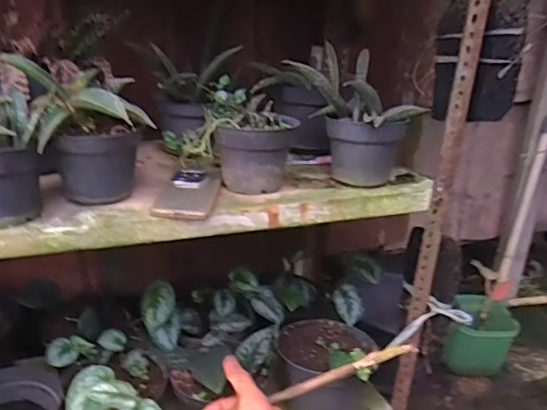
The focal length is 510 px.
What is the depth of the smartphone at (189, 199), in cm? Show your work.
Opposite edges: (151, 207), (219, 194)
True size across the view ≈ 9.6 cm
Apparent size = sqrt((219 - 151)^2 + (207 - 194)^2) = 69 px
Depth = focal length * true size / apparent size = 510 * 9.6 / 69 = 71.0 cm
